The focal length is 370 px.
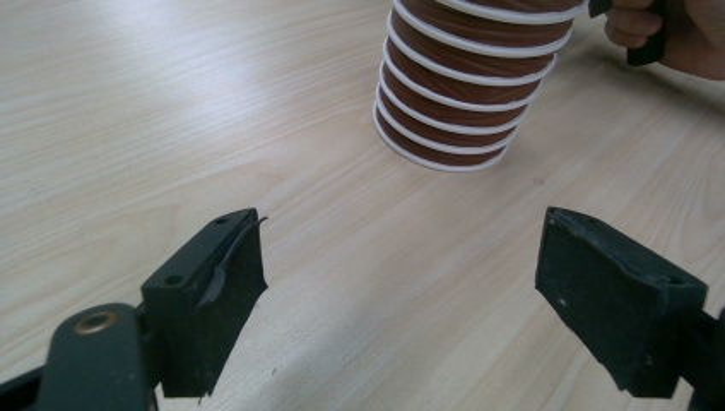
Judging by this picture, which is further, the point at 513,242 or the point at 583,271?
the point at 513,242

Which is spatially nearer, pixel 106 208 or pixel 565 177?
pixel 106 208

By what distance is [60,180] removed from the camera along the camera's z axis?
0.179m

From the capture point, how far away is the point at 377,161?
21.1 centimetres

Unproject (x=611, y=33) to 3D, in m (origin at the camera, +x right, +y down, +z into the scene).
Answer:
(0.201, -0.138, 0.295)

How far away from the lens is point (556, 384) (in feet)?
0.476

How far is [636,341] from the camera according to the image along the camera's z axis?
0.067 metres

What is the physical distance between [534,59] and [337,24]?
19.2 cm

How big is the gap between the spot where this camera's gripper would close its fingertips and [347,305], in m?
0.058

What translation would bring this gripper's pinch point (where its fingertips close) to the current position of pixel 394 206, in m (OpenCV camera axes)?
(0.007, -0.006, 0.080)

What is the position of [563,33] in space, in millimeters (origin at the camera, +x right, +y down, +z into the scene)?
(89, -75, 161)

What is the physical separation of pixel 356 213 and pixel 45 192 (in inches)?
5.83

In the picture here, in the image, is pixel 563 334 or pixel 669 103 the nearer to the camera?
pixel 563 334

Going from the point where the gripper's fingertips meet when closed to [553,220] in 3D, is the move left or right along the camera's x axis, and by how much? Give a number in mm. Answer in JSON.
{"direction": "right", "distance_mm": 36}

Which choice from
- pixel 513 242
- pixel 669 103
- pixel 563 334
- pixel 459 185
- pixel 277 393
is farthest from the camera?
pixel 669 103

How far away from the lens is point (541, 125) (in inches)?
9.83

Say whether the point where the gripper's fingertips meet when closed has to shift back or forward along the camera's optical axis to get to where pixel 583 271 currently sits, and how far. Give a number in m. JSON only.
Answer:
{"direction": "back", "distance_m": 0.032}

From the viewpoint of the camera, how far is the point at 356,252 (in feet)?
0.566

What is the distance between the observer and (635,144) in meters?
0.249

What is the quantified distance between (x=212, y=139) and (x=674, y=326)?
0.207 m

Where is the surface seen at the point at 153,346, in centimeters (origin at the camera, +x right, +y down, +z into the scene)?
(-3.6, 2.5, 6.4)

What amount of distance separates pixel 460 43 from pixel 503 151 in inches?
3.44

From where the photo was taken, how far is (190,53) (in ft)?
0.844

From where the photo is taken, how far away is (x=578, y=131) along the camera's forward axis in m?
0.251

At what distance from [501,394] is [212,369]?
115mm

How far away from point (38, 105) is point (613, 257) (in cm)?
27.8

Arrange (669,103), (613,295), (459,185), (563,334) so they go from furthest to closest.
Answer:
(669,103) → (459,185) → (563,334) → (613,295)
